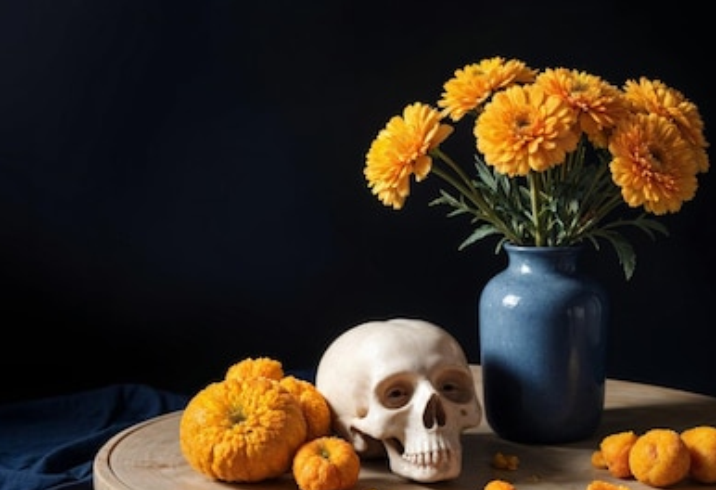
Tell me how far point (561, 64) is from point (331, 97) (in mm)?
617

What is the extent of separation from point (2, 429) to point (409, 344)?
4.01ft

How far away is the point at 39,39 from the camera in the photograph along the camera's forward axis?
10.5ft

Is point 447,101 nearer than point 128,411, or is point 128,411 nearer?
point 447,101

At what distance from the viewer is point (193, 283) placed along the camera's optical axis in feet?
11.0

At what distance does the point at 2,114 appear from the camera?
10.5 ft

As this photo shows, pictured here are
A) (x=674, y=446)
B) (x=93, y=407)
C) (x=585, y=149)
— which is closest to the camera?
(x=674, y=446)

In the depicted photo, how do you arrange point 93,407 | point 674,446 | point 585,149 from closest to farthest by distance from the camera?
point 674,446 < point 585,149 < point 93,407

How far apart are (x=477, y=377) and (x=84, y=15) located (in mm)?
1441

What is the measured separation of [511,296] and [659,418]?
17.1 inches

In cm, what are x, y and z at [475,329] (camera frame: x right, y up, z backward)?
(33, -24, -341)

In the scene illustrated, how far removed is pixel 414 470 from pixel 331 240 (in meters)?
1.40

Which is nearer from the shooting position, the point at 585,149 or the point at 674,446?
the point at 674,446

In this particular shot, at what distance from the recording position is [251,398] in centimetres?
199

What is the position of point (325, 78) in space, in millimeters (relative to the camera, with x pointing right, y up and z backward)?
(-88, 447, -3268)

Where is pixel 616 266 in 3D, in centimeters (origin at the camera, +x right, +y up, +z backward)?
(70, -6, -334)

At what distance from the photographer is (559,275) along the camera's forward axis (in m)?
2.21

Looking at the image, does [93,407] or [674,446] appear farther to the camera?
[93,407]

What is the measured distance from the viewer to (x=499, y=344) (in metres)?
2.23

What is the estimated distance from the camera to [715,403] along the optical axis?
2.52 meters

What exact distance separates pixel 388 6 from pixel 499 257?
75cm

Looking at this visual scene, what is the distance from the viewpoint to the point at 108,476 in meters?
2.08

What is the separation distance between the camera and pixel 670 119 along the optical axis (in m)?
2.16
